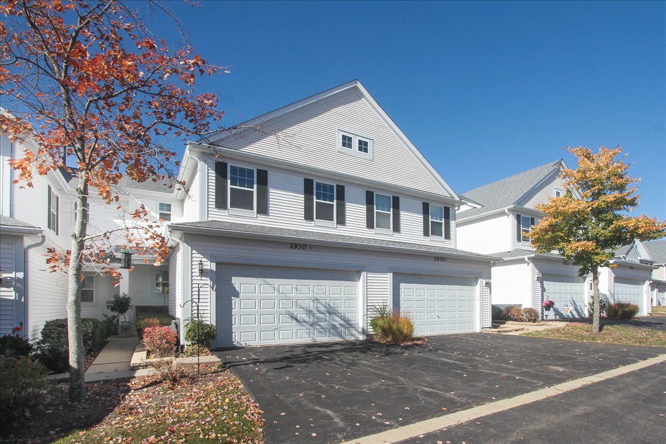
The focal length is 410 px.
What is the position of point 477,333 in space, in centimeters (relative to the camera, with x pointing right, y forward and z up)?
(609, 1717, -469)

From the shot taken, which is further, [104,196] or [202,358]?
[202,358]

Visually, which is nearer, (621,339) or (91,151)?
(91,151)

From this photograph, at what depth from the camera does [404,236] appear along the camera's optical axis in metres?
17.2

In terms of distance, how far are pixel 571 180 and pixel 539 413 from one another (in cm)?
1377

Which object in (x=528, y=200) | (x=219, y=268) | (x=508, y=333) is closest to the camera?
(x=219, y=268)

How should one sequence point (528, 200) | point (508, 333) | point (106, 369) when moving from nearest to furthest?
1. point (106, 369)
2. point (508, 333)
3. point (528, 200)

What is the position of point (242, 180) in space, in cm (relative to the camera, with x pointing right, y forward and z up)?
(-303, 1359, 138)

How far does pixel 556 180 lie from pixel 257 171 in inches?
827

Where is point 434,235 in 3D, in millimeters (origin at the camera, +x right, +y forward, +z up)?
(4597, 18391, -589)

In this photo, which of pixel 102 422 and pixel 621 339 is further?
pixel 621 339

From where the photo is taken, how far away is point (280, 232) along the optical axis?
1291 centimetres

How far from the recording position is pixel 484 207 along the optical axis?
25266 mm

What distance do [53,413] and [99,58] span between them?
573 centimetres

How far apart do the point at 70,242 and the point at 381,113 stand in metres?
14.9

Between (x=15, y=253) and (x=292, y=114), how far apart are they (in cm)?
950

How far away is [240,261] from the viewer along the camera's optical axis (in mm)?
12055

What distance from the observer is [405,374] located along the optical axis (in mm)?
9109

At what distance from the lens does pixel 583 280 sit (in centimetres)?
2547

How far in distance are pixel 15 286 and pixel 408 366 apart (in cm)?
1019

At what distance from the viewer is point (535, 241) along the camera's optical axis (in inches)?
727

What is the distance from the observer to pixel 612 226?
16172 millimetres

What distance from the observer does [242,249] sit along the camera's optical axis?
12.2 metres
